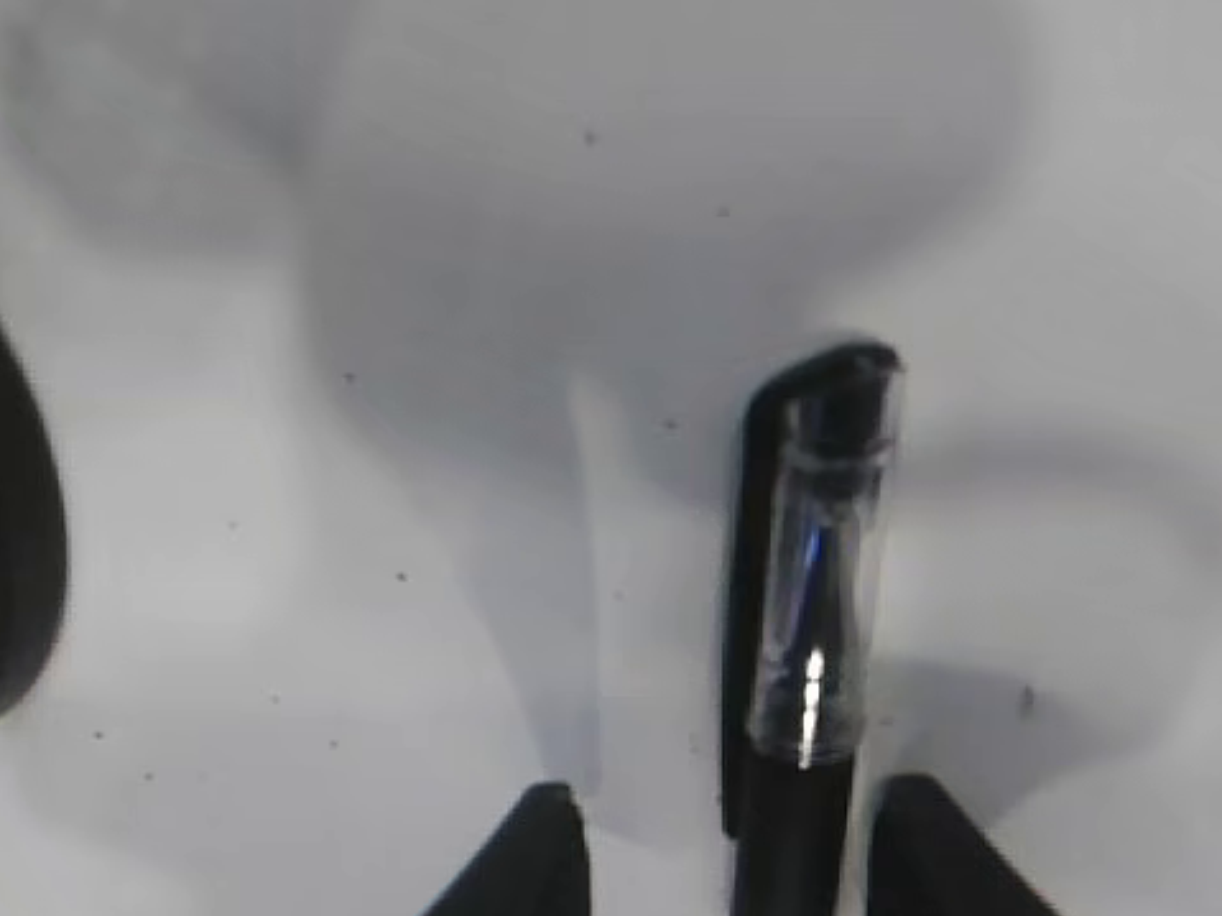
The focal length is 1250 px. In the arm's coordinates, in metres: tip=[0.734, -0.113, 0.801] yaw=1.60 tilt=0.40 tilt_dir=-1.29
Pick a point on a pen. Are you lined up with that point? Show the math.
Pen: at (807, 654)
Where the gripper would land: (722, 815)
Error right in the image ≈ 0.009 m
Error up in the image ≈ 0.024 m
Image right, in the arm's axes = (cos(yaw), sin(yaw)) = (cos(1.60), sin(1.60)) = (-0.029, 1.000)
Image up, in the arm's axes = (-sin(yaw), cos(yaw)) = (-1.000, -0.029)
Move = error right * image right + error up * image up = 0.009 * (-0.029, 1.000) + 0.024 * (-1.000, -0.029) = (-0.024, 0.008) m
New position = tip + move = (0.734, -0.113) + (-0.024, 0.008) = (0.710, -0.105) m
Distance to move = sqrt((-0.024)^2 + 0.008^2) = 0.025 m
Lined up (within 0.02 m)? 0.025 >= 0.02, so no
